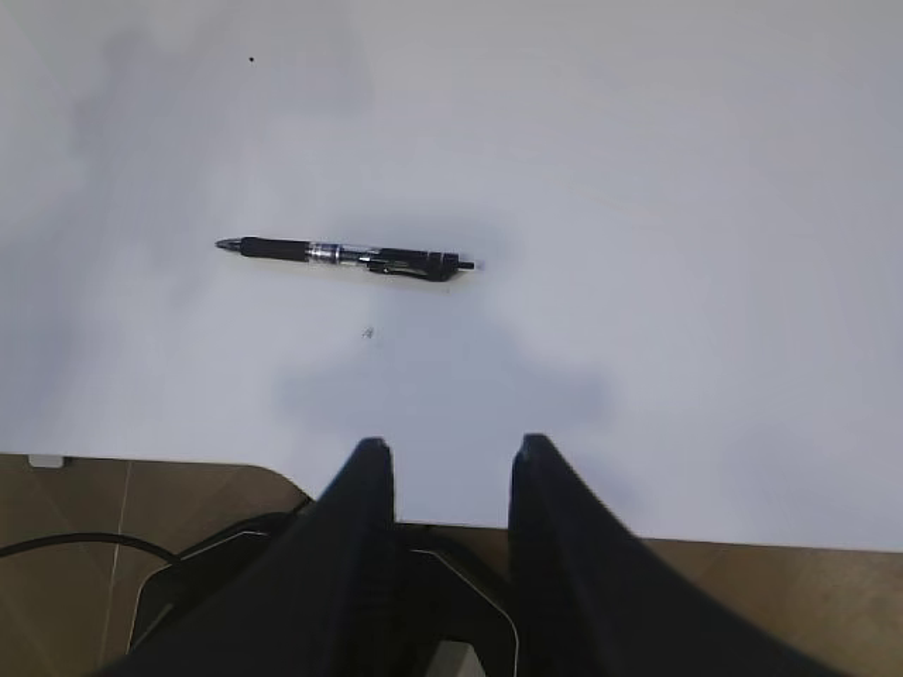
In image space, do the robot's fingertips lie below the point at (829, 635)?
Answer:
No.
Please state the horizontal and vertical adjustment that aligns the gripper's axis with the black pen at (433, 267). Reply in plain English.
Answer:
Move the gripper 0.2 cm to the left and 5.9 cm down.
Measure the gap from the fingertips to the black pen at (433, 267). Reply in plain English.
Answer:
Distance is 25.6 cm.
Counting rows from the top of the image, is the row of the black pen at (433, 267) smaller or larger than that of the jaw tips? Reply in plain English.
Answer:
The row number is smaller for the black pen at (433, 267).
